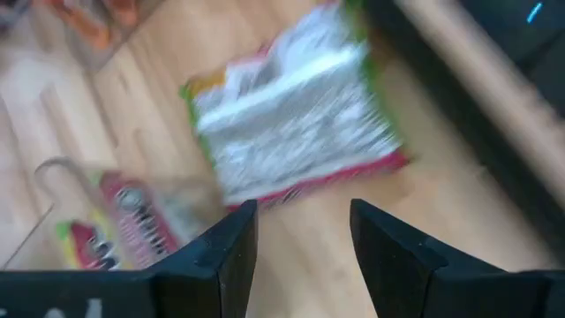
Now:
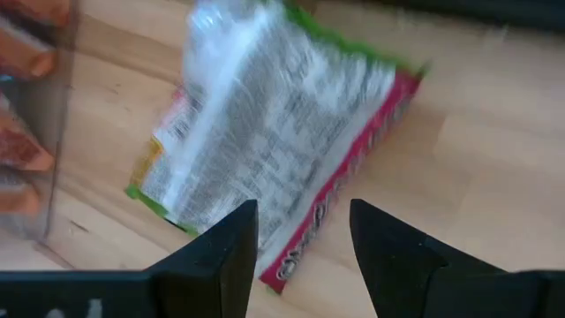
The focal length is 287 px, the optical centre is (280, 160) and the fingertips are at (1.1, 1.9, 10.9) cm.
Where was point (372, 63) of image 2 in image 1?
[388, 133]
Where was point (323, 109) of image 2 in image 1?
[339, 138]
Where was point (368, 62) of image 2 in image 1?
[387, 130]
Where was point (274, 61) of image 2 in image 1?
[333, 88]
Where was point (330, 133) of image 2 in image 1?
[332, 154]
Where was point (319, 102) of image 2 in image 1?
[340, 134]
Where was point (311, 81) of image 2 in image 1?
[344, 118]
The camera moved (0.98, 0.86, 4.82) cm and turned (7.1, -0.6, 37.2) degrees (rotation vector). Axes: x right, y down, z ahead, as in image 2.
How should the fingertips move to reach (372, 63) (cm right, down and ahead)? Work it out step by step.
In image 1: (388, 133)
Lens distortion: small
Without the rotation = (388, 133) rotated by (-7.1, 0.6, -37.2) degrees = (363, 106)
Disparity in y = 106 − 63 = 43 px
Pixels from centre = 106 − 160 = -54 px
Depth = (focal length × move down − pixels from centre × move ahead) / disparity = (287 × 0.86 − (-54) × 4.82) / 43 = (246.82 − (-260.28)) / 43 = 507.1 / 43 = 11.8 cm
Right of the camera = (x − centre x) × depth / focal length = (372 − 280) × 11.8 / 287 = 3.8 cm
Down from the camera = (y − centre y) × depth / focal length = (63 − 160) × 11.8 / 287 = -4.0 cm
From the fingertips = (right, down, depth) − fingertips = (3.8, -4.0, 11.8) − (1.1, 1.9, 10.9) = (2.7, -5.9, 0.9) cm
Would closing now pinch that exact spot? no
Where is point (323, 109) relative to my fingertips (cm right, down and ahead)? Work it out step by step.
In image 1: (339, 138)
Lens distortion: small
Without the rotation = (339, 138) rotated by (-7.1, 0.6, -37.2) degrees = (327, 139)
Disparity in y = 139 − 109 = 30 px
Pixels from centre = 139 − 160 = -21 px
Depth = (focal length × move down − pixels from centre × move ahead) / disparity = (287 × 0.86 − (-21) × 4.82) / 30 = (246.82 − (-101.22)) / 30 = 348.04 / 30 = 11.6 cm
Right of the camera = (x − centre x) × depth / focal length = (323 − 280) × 11.6 / 287 = 1.7 cm
Down from the camera = (y − centre y) × depth / focal length = (109 − 160) × 11.6 / 287 = -2.1 cm
From the fingertips = (right, down, depth) − fingertips = (1.7, -2.1, 11.6) − (1.1, 1.9, 10.9) = (0.6, -4.0, 0.7) cm
Would closing now pinch that exact spot? no
